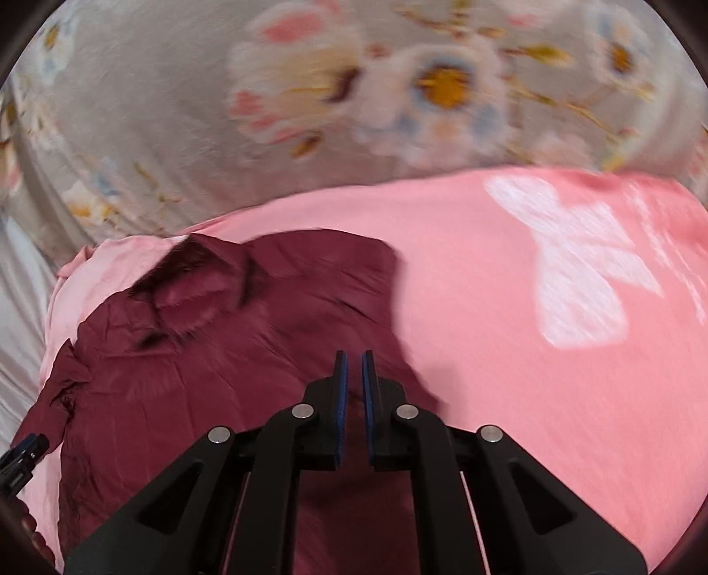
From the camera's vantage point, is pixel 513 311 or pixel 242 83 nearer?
pixel 513 311

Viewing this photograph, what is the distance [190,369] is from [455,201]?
1.235 ft

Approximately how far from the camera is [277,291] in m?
0.261

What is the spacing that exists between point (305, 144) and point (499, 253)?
273 mm

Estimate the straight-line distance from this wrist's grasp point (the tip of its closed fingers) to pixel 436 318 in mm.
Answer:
118

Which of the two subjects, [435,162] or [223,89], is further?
[435,162]

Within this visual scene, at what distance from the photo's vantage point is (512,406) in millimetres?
159

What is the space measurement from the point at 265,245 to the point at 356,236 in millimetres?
105

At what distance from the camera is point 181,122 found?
0.264m

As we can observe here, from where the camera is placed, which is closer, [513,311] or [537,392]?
[537,392]

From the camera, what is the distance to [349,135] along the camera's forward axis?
1.040 ft

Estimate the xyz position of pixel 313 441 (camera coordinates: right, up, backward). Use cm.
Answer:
(-1.1, -4.4, -6.8)

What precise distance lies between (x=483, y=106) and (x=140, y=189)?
1.867 feet

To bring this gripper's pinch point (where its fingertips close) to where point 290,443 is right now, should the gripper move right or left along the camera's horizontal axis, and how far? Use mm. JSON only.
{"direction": "left", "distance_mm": 18}

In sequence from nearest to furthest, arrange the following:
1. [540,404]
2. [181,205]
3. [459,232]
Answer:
[540,404] → [459,232] → [181,205]

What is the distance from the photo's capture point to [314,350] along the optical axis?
21.7 cm

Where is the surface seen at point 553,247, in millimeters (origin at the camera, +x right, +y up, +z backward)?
(223, 44, -242)

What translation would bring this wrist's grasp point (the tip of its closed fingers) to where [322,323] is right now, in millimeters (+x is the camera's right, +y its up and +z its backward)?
(-27, 6, -99)

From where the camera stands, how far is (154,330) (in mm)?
278

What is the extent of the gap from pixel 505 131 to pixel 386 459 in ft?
1.332

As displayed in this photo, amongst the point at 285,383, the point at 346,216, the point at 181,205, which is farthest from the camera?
the point at 181,205

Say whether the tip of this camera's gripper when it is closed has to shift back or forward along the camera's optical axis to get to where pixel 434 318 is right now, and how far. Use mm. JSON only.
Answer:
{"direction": "forward", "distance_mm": 95}

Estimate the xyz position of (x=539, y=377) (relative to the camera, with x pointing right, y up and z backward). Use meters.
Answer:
(0.143, -0.070, -0.166)

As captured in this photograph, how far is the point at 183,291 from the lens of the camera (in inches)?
12.86

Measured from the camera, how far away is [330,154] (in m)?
0.343

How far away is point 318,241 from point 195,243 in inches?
6.65

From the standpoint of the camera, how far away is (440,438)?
2.48 inches
